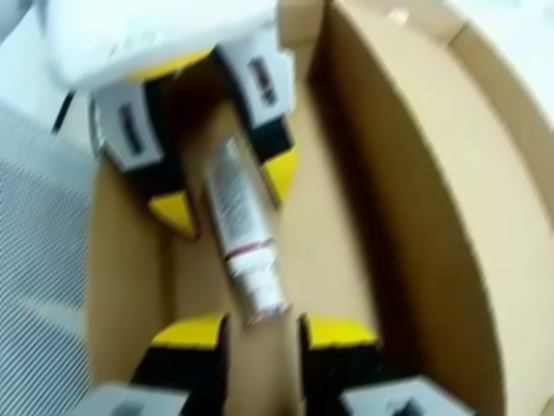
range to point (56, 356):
181 millimeters
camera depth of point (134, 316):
135 millimeters
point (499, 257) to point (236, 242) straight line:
136 millimeters
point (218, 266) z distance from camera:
191 millimeters
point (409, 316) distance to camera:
150 millimeters
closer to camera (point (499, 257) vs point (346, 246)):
Point (499, 257)
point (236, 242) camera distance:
167 millimeters
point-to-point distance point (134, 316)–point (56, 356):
145 millimeters
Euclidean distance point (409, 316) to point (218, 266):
124 millimeters
